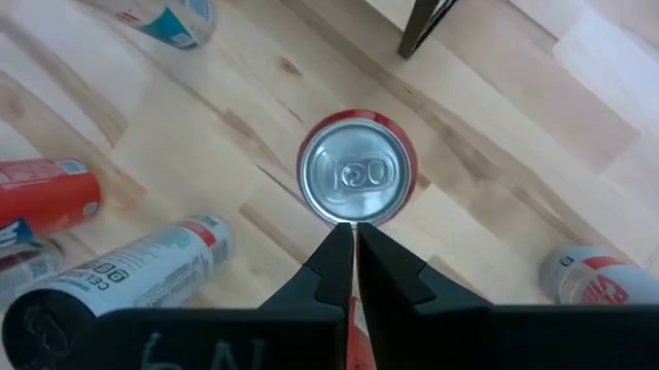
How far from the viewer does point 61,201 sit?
0.268m

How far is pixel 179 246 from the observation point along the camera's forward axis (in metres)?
0.234

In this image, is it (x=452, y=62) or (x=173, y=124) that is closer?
(x=452, y=62)

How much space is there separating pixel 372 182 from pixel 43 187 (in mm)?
258

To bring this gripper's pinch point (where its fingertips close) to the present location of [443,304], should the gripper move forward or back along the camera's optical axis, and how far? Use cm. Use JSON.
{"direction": "back", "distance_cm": 5.1}

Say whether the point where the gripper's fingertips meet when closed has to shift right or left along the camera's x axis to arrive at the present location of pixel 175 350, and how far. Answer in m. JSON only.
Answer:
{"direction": "left", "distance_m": 0.027}

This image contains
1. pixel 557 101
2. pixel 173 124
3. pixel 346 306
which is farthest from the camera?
pixel 173 124

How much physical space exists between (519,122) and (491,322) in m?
0.274

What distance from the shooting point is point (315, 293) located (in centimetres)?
6.2

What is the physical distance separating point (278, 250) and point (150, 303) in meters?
0.129

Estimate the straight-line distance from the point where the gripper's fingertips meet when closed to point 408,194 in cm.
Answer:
6.3

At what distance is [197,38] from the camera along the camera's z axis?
10.71 inches

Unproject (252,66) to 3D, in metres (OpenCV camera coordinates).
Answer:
(-0.064, -0.099, 0.284)

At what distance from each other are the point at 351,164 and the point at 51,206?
9.83 inches

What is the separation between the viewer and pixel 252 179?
29.8 centimetres

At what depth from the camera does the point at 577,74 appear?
255 millimetres

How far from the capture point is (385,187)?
0.536 ft

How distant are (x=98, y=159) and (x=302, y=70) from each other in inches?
8.30

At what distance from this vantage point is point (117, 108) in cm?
30.3

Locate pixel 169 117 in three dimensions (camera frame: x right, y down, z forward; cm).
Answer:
(-14.2, -5.8, 29.9)

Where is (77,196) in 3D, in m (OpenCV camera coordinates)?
(-0.215, 0.013, 0.284)

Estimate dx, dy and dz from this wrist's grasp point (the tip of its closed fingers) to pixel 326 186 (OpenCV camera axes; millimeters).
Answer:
(-11, -16, 58)

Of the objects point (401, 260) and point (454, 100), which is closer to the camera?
point (401, 260)

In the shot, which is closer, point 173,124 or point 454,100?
point 454,100

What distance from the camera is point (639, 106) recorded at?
25.3cm

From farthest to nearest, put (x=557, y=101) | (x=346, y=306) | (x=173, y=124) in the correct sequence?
(x=173, y=124) > (x=557, y=101) > (x=346, y=306)

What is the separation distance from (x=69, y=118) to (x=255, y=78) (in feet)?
0.608
